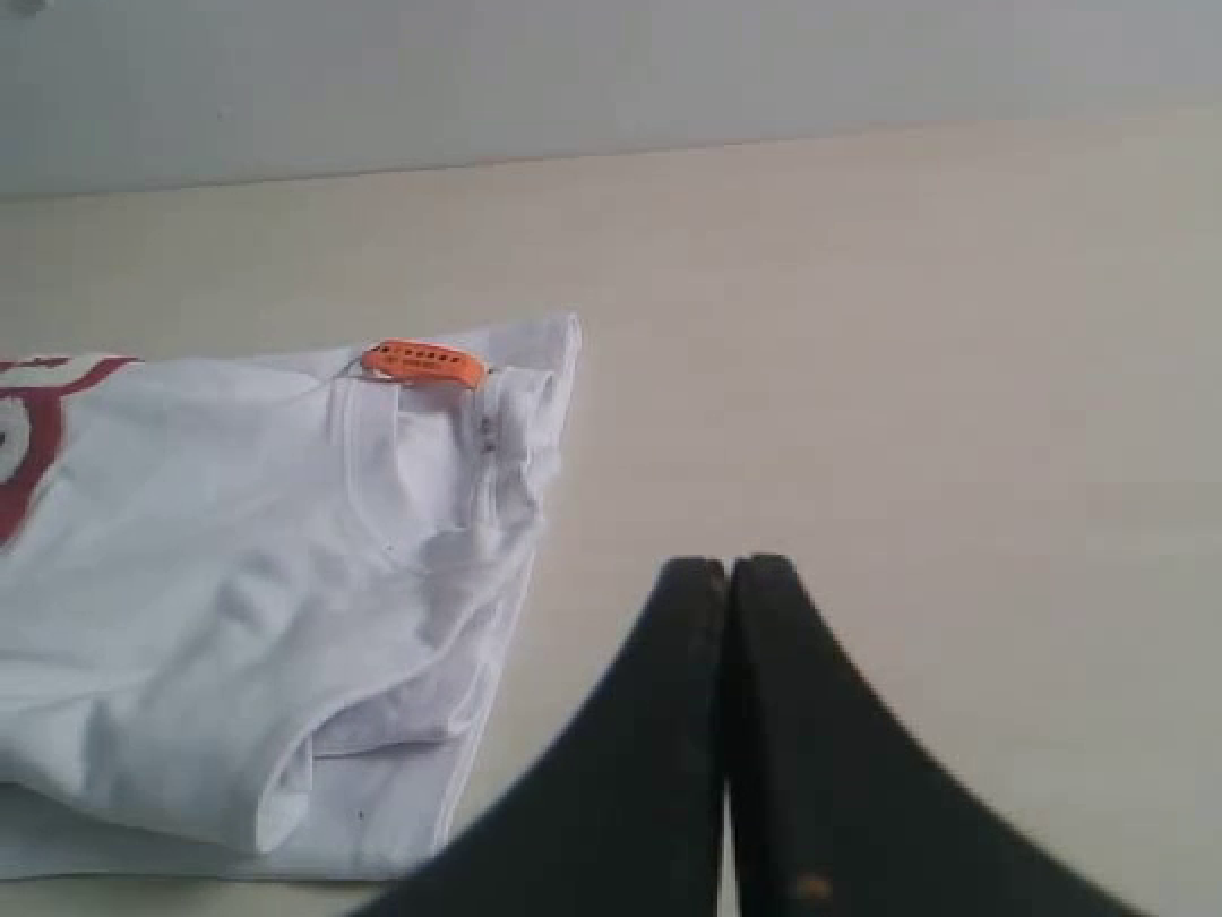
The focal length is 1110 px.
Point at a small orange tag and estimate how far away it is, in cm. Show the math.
Position in the image: (403, 361)
Edges: (363, 354), (484, 373)
Size in the image = sqrt((484 - 363)**2 + (373 - 354)**2) = 122 px
Real size ~ 5.2 cm
Distance = focal length * real size / size in the image = 1110 * 5.2 / 122 = 47.3 cm
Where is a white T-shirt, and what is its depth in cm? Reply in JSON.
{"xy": [263, 555], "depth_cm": 38.0}
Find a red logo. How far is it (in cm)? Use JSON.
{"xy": [37, 383], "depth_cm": 44.6}
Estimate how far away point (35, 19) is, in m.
0.649
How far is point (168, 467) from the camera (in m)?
0.419
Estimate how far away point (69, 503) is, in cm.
40.7
